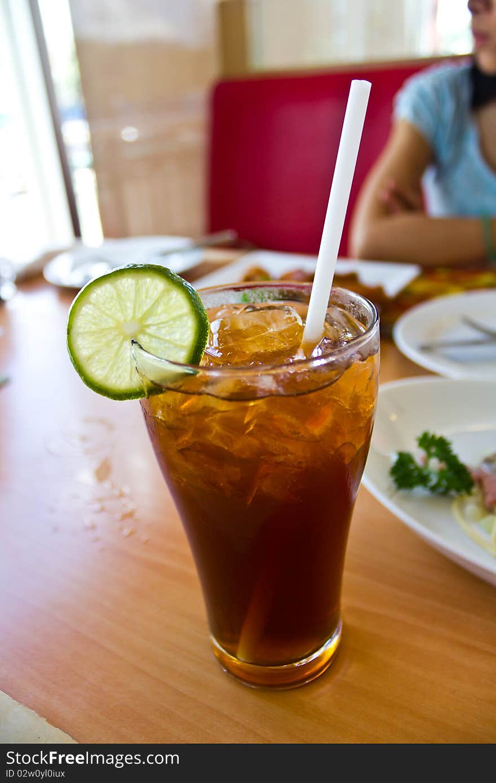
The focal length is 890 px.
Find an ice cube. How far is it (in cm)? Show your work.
Location: (254, 335)
Edges: (208, 341), (302, 328)
Size in pixels = √((302 − 208)² + (341 − 328)²) = 95 px
True size ≈ 3.8 cm
Distance = focal length × true size / size in pixels = 890 × 3.8 / 95 = 35.6 cm
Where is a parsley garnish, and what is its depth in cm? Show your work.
Location: (433, 468)
Edges: (395, 461), (471, 476)
Size in pixels = √((471 − 395)² + (476 − 461)²) = 77 px
True size ≈ 3.7 cm
Distance = focal length × true size / size in pixels = 890 × 3.7 / 77 = 42.8 cm
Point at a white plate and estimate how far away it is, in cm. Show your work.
Location: (307, 263)
Edges: (196, 280), (419, 272)
Size in pixels = √((419 − 196)² + (280 − 272)²) = 223 px
True size ≈ 19.4 cm
Distance = focal length × true size / size in pixels = 890 × 19.4 / 223 = 77.4 cm
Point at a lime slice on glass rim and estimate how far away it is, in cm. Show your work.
Location: (133, 319)
Edges: (70, 359), (196, 292)
Size in pixels = √((196 − 70)² + (359 − 292)²) = 143 px
True size ≈ 5.3 cm
Distance = focal length × true size / size in pixels = 890 × 5.3 / 143 = 33.0 cm
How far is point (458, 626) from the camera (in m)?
0.37
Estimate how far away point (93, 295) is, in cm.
33.3
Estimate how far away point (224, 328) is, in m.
0.37
